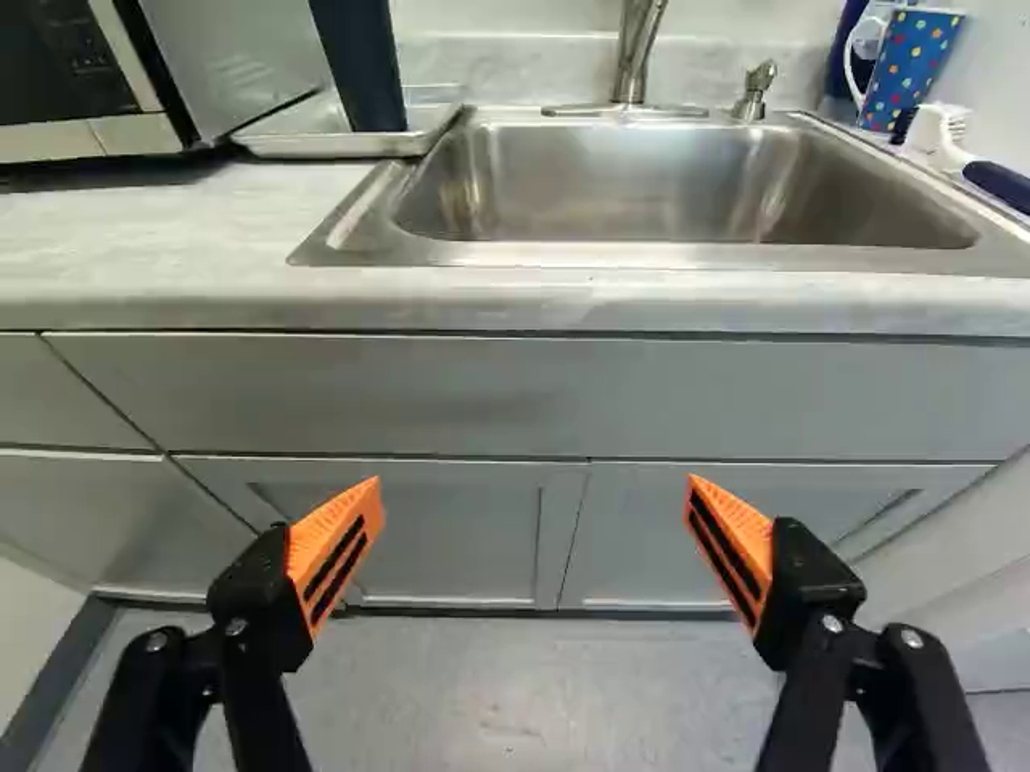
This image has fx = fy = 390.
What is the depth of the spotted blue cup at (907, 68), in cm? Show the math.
Physical span ≈ 7.9 cm
Edges: (878, 57), (934, 79)
Apparent span = √((934 - 878)² + (79 - 57)²) = 60 px
Depth = focal length × physical span / apparent span = 390 × 7.9 / 60 = 51.4 cm
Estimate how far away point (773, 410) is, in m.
0.340
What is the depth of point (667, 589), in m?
0.750
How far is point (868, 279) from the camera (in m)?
0.267
